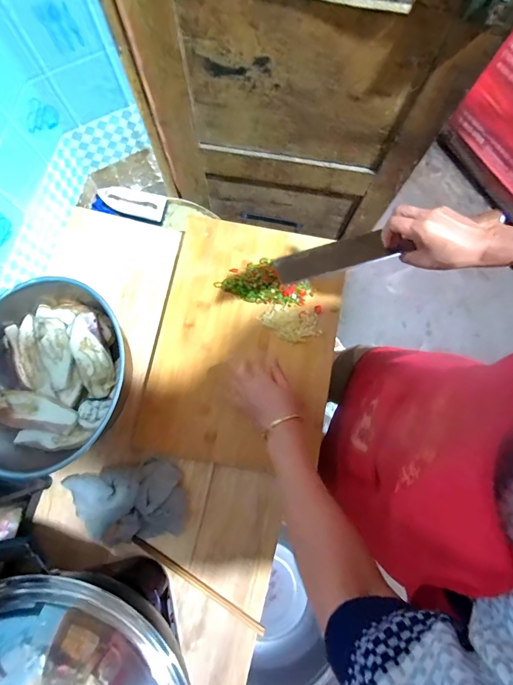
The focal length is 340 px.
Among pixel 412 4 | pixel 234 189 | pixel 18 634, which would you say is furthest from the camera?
pixel 234 189

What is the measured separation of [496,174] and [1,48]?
1763 millimetres

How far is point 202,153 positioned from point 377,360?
27.00 inches

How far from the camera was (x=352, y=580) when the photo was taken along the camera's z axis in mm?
382

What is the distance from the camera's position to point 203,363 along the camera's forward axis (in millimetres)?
631

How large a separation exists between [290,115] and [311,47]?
0.495 ft

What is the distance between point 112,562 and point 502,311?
5.172 feet

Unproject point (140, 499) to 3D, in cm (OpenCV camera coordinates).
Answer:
(-19.2, 25.8, 56.4)

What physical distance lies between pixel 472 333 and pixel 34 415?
1.547m

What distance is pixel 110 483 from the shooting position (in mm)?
578

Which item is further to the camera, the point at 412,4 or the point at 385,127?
the point at 385,127

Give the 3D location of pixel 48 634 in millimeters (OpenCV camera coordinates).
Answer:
(-232, 325, 382)

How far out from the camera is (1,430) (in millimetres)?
552

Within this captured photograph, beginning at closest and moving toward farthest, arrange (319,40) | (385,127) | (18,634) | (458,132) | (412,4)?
(18,634) < (412,4) < (319,40) < (385,127) < (458,132)

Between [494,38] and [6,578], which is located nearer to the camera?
[6,578]

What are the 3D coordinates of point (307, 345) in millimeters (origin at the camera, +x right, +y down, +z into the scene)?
(94, 5, 630)

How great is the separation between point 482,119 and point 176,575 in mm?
1895

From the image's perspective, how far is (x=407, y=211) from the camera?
0.440 meters

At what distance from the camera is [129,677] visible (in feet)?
1.239

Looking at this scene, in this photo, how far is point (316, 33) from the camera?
0.571 m

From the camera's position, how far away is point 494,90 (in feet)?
4.363

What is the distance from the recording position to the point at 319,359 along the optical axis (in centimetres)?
63.1
